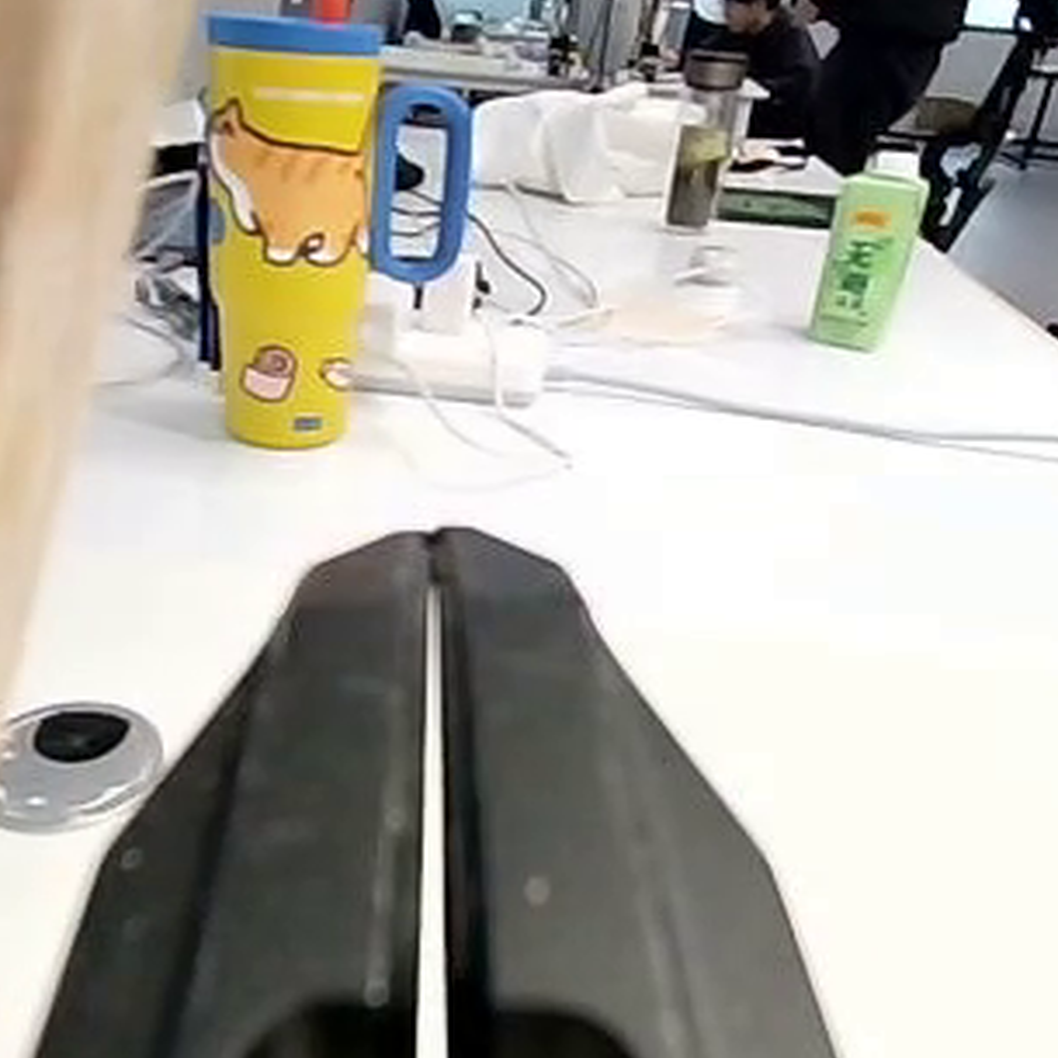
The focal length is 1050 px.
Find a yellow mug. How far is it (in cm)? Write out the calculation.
Pixel: (303, 130)
Edges: (339, 26), (339, 435)
Size in pixels = 435 - 26 = 409 px
Real size ≈ 18.0 cm
Distance from the camera = focal length · real size / size in pixels = 1050 · 18.0 / 409 = 46.2 cm
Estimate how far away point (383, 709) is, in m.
0.069
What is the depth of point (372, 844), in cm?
6.0
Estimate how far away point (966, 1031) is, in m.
0.243
